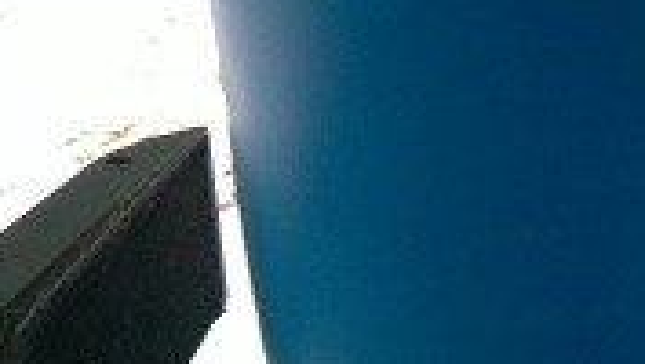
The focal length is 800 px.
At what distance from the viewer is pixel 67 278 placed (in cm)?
7.1

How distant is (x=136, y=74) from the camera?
28.5cm

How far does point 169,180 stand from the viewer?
0.284ft

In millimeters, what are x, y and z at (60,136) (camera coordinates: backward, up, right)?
(-260, 15, -76)

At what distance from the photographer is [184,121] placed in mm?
253

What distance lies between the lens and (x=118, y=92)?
0.28 metres

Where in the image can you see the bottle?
(621,118)

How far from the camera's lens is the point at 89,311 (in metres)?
0.07

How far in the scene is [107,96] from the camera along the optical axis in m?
0.28

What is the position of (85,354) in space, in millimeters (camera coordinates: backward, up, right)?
(-74, -14, -19)

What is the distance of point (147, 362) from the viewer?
8.4cm
